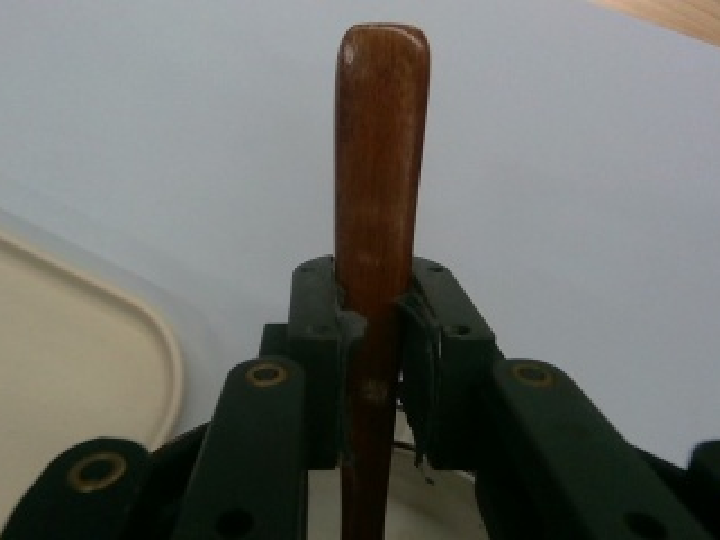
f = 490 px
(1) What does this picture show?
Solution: A dark robotic gripper is holding a brown wooden handle above a pale surface.
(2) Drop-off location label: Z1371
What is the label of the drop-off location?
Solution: The drop-off location label is Z1371.
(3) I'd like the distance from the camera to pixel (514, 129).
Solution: Around 22.7 cm.
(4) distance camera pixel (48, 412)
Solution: Around 16.0 cm.
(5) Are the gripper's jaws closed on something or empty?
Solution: The jaws are closed on a brown wooden object.
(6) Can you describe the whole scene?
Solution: Two dark gripper fingers grasp a smooth brown wooden piece in the middle of the view. A cream-colored tray with a raised rim and rounded corner is on the left, and part of another pale object shows behind the gripper at the bottom. The surface behind is plain and pale, with a bit of light wood in the top right corner.
